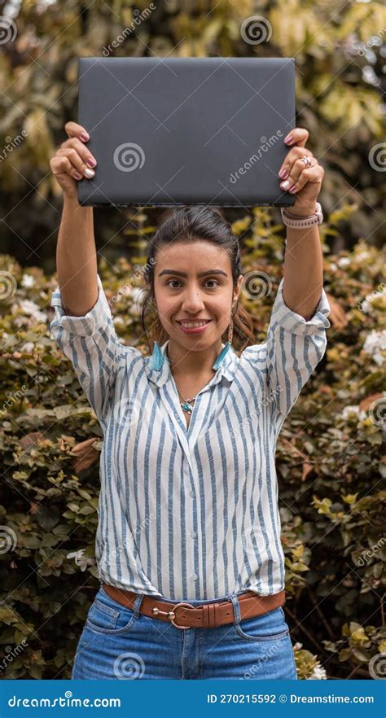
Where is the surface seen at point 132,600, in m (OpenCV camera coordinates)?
(-0.12, 0.47, 1.85)

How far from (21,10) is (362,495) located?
4110 mm

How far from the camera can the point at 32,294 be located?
3.47 metres

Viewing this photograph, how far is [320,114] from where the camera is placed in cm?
550

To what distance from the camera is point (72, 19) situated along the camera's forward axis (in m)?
5.49

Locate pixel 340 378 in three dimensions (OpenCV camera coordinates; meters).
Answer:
(0.51, 0.07, 3.24)

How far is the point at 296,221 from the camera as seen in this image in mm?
1829

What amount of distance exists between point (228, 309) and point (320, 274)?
204mm

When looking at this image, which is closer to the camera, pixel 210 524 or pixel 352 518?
pixel 210 524

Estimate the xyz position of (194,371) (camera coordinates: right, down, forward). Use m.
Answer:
(0.00, 0.03, 2.00)

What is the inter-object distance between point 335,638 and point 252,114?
1711 mm

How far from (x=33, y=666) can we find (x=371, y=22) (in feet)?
13.7

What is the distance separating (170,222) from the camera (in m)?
2.03

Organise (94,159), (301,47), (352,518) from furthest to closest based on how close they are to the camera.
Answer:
(301,47) > (352,518) > (94,159)

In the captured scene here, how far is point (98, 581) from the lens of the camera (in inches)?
99.6

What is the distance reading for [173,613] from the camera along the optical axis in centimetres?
180

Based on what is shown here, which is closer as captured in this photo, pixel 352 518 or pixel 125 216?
pixel 352 518

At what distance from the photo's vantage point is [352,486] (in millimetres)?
2836

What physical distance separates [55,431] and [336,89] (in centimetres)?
346

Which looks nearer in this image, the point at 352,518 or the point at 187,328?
the point at 187,328

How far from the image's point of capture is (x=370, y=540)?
8.72 feet

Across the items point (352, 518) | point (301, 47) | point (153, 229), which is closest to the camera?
point (352, 518)

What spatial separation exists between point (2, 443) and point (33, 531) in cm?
25
